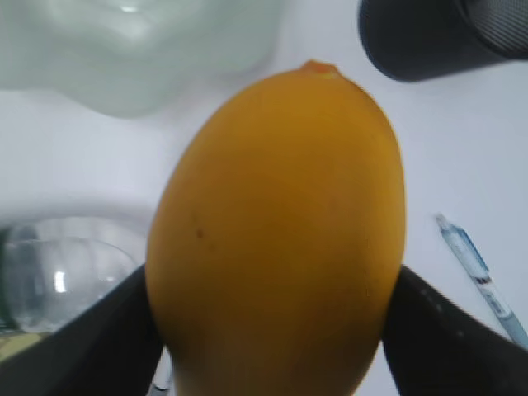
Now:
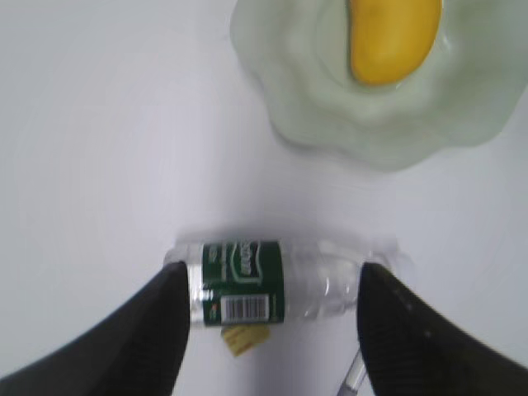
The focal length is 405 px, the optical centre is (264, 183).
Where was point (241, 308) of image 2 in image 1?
out of view
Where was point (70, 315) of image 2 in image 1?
out of view
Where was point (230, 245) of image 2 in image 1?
out of view
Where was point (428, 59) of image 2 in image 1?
out of view
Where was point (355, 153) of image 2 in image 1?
[137, 106]
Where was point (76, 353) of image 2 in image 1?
on the gripper
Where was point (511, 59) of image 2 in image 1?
out of view
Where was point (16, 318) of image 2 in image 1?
out of view
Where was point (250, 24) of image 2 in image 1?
out of view
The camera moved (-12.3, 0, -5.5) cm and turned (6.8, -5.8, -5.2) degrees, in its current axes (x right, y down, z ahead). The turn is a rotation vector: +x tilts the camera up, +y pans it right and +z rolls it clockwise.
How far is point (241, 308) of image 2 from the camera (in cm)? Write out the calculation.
In image 1: out of view, so can't triangulate
Estimated depth ≈ 26.8 cm
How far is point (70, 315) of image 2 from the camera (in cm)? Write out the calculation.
In image 1: out of view, so can't triangulate
Estimated depth ≈ 31.7 cm
